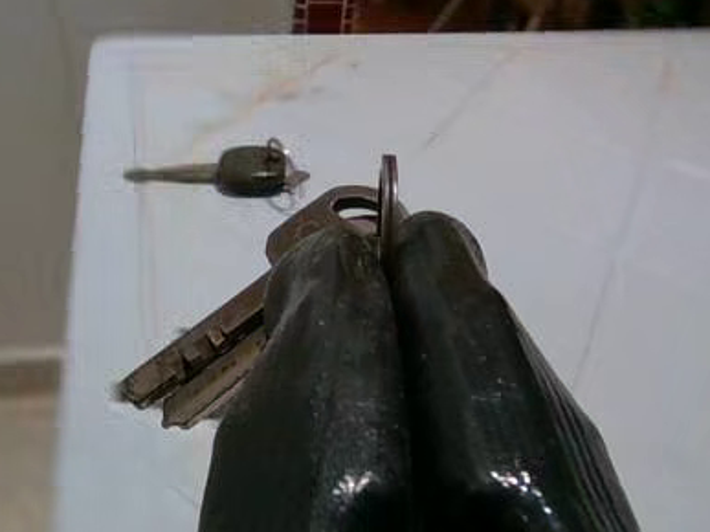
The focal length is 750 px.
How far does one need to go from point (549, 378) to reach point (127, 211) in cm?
28.9

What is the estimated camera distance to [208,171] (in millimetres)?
365

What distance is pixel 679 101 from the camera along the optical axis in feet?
1.72

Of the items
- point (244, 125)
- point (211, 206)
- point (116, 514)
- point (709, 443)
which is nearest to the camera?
point (116, 514)

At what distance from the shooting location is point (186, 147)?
38.4 cm

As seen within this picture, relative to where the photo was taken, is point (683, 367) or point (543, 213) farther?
point (543, 213)

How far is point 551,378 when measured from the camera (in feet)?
0.23

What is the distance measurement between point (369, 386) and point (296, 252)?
0.03 meters

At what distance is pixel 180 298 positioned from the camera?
28.5 cm

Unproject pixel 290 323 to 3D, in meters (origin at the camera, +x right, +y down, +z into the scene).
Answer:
(-0.006, 0.006, 0.073)

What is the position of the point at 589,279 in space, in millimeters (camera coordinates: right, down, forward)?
(101, 6, 330)

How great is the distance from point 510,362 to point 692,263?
316 millimetres

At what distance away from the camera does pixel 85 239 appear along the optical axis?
0.31 metres

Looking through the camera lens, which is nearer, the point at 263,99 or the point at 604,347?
the point at 604,347

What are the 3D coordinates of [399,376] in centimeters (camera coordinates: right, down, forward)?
(0.4, 1.0, 7.0)

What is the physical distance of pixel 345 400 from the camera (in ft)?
0.21

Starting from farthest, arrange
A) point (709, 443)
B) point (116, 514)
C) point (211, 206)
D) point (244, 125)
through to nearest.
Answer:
point (244, 125) > point (211, 206) > point (709, 443) > point (116, 514)

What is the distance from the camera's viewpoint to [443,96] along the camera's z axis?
0.48 metres

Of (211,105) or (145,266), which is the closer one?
(145,266)

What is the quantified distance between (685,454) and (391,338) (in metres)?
0.22

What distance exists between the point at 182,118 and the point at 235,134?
0.04 metres

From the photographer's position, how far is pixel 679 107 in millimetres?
513

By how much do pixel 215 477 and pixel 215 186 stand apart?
11.95 inches
